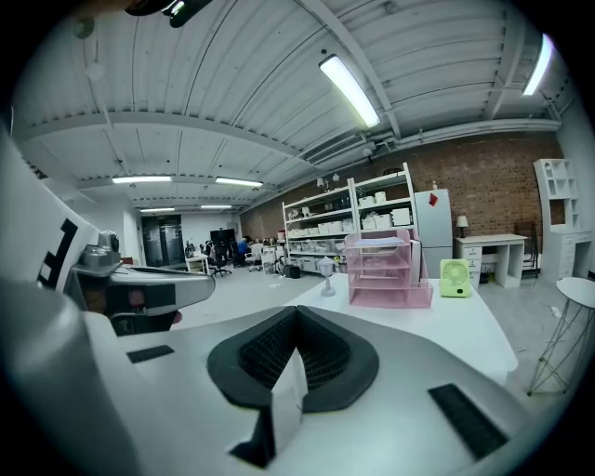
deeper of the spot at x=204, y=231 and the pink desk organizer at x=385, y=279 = the spot at x=204, y=231
